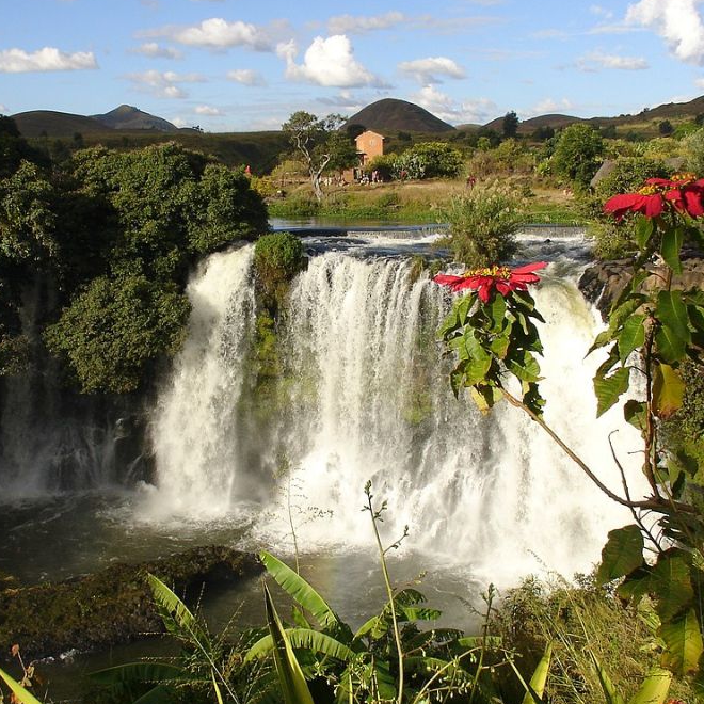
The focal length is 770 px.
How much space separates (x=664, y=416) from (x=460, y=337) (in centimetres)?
77

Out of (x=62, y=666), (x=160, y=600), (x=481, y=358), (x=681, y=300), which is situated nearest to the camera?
(x=681, y=300)

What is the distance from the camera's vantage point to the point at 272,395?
14.9 m

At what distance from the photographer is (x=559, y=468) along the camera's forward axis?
12.2 meters

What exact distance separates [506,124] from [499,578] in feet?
240

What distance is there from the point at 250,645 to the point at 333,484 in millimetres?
8936

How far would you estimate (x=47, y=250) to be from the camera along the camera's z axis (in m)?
14.6

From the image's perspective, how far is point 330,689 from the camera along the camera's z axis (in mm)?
4282

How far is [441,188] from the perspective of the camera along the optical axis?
35.3 m

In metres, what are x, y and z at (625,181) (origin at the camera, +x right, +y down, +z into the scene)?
(5.74, -3.57, 16.16)

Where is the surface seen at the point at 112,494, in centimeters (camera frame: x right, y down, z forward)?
(-475, 282, 1511)

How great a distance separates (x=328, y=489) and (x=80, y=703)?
747cm

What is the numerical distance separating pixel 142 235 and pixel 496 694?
12983 mm

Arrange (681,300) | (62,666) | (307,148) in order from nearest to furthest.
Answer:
(681,300) → (62,666) → (307,148)

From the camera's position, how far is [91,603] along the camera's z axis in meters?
10.3

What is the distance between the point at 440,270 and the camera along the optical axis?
1361cm

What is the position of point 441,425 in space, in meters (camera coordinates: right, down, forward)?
(1.54, 1.26, 13.22)

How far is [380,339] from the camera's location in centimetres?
1382

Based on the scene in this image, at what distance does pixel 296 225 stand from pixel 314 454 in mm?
15422

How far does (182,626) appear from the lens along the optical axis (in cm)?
419

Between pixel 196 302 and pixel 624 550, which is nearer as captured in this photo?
pixel 624 550

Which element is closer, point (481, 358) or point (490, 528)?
point (481, 358)

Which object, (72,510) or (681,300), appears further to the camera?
(72,510)
